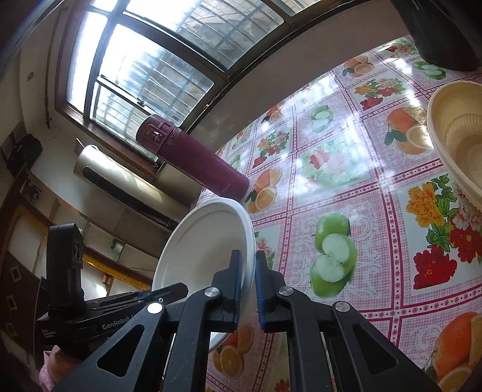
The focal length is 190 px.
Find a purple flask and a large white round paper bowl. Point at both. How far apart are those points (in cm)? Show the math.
Purple flask: at (158, 135), depth ≈ 25.4 cm
Large white round paper bowl: at (198, 249), depth ≈ 20.2 cm
Gap across the image ≈ 18.2 cm
Depth gap = 25.4 − 20.2 = 5.2 cm
Total distance = √(gap across the image² + depth gap²) = √(18.2² + 5.2²) = 18.9 cm
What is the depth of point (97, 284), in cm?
138.6
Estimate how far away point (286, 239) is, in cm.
21.5
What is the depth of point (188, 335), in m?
0.050
